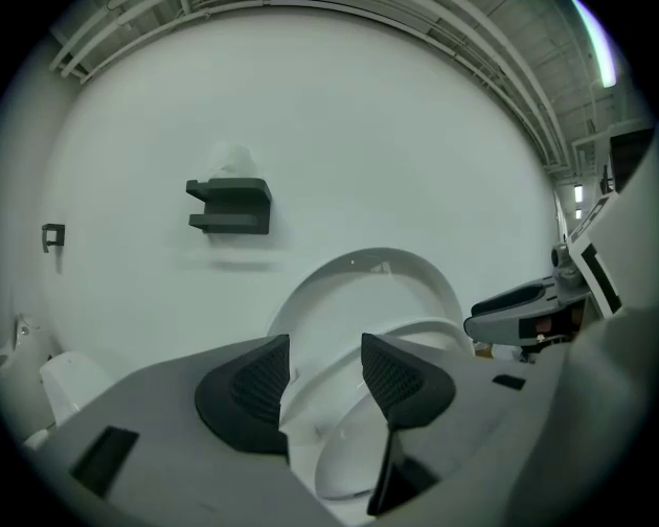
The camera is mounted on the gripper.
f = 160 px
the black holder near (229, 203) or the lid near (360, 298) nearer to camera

the lid

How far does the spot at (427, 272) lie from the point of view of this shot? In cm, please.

23.5 centimeters

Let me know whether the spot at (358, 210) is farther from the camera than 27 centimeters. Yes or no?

yes

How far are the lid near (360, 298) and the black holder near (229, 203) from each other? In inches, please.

14.0 inches

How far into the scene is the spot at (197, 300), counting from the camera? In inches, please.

12.9 inches

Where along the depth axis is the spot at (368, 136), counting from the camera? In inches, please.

15.5 inches

